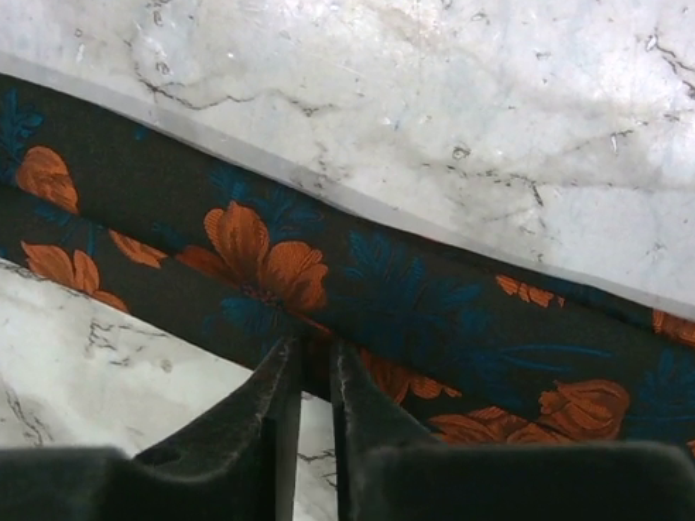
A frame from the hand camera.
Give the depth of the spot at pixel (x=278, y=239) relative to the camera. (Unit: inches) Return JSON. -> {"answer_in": 5.5}
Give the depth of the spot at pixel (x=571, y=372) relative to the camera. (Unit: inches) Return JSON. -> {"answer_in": 5.1}
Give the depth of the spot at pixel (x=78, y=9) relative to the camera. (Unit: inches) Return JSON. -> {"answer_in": 5.9}
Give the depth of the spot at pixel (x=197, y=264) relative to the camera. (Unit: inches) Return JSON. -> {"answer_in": 6.0}
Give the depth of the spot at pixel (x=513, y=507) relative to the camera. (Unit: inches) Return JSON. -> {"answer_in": 1.2}
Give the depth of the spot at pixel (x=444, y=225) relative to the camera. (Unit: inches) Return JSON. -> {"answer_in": 5.5}
